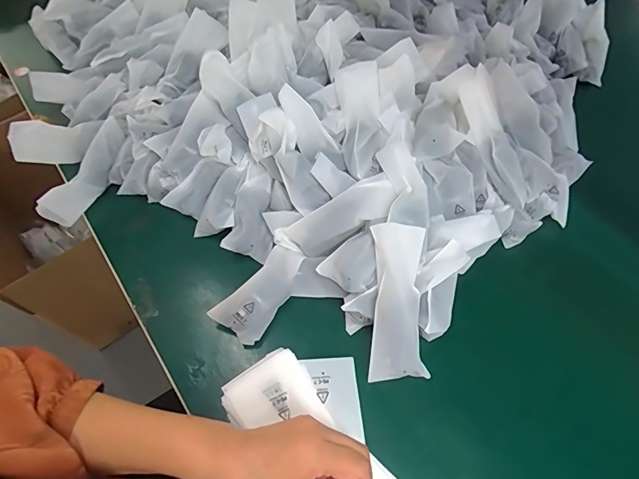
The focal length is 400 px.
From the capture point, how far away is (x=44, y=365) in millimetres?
349

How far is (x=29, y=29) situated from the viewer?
0.660 m

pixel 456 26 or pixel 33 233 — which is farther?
pixel 33 233

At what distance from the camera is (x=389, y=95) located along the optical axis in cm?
48.8

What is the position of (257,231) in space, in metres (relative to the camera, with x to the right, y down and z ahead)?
(-0.073, -0.010, 0.476)

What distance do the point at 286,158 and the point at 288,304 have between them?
0.534ft

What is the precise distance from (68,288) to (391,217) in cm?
89.7

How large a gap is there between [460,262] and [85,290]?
0.965m

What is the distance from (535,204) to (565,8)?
15.74 inches

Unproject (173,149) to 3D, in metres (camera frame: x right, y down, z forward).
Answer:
(-0.181, -0.111, 0.495)

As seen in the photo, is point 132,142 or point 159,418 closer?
point 159,418

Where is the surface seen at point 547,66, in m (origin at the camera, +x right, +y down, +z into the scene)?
(0.356, -0.270, 0.625)

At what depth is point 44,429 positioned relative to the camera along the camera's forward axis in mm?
298

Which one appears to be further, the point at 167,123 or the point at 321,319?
the point at 167,123

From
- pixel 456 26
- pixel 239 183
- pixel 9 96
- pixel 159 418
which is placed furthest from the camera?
pixel 9 96

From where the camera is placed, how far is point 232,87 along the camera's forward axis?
49.1cm

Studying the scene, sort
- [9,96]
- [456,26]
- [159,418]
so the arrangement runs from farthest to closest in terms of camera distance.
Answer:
[9,96]
[456,26]
[159,418]

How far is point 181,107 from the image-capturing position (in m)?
0.501

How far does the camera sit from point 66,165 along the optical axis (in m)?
0.541

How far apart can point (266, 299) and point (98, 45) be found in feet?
1.584

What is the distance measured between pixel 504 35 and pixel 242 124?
434 mm

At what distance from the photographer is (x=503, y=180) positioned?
1.521ft

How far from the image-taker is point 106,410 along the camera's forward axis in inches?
13.27
